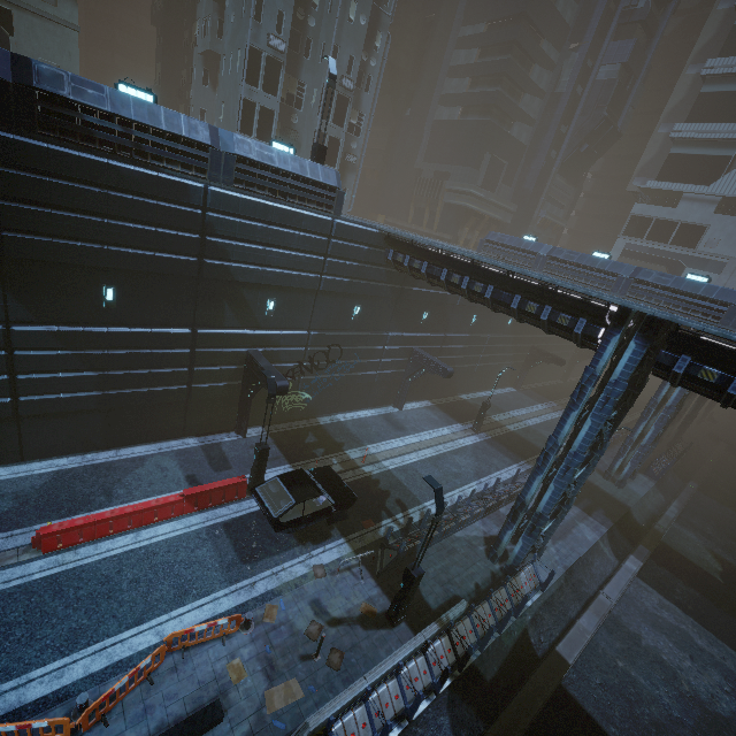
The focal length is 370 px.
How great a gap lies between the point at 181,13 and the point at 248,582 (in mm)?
46720

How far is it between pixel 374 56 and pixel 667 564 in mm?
42138

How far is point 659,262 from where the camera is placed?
4331 cm

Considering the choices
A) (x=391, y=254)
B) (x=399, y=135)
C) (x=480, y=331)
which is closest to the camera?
(x=391, y=254)

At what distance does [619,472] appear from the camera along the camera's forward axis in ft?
91.2

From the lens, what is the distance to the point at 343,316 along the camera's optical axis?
21.5m

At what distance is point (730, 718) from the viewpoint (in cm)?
1405

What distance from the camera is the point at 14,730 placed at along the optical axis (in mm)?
7832

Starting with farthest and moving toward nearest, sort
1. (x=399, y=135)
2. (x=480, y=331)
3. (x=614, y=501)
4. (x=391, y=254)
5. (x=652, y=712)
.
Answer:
1. (x=399, y=135)
2. (x=480, y=331)
3. (x=614, y=501)
4. (x=391, y=254)
5. (x=652, y=712)

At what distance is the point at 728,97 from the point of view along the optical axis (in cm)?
3878

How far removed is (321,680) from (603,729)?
1006 cm

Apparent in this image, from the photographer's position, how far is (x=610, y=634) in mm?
16047

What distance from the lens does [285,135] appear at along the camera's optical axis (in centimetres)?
2919

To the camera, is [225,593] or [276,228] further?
[276,228]

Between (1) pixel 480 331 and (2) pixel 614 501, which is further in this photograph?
(1) pixel 480 331

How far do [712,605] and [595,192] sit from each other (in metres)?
62.1

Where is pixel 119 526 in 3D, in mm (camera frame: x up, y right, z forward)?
(-5640, -8880, 13125)

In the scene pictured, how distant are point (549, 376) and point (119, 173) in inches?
1796

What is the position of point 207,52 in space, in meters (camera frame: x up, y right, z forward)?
(25.69, -13.06, 29.95)

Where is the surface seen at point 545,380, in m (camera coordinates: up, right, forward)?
(-1.48, 21.80, 45.16)

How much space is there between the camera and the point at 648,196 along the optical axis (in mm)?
43844

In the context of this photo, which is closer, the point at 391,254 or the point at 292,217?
the point at 292,217

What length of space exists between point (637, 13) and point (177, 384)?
59.1m
